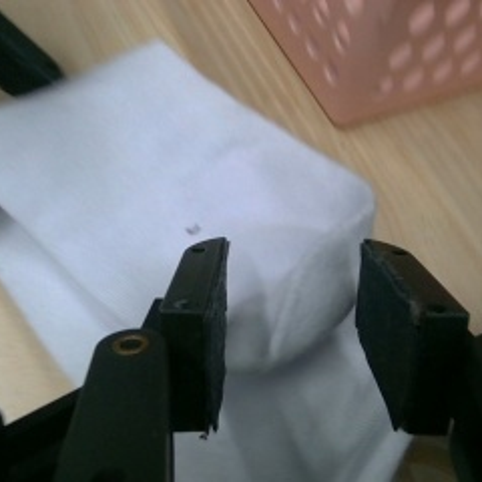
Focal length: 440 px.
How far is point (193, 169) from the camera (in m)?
0.150
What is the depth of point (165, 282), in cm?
12.1
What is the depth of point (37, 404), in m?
0.127
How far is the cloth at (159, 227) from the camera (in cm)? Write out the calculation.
Physical size ≈ 16.4 cm
Edge pixels: (20, 99), (402, 452)
Apparent size = √((402 − 20)² + (452 − 99)²) = 520 px
Distance = focal length × physical size ÷ apparent size = 440 × 16.4 ÷ 520 = 13.9 cm
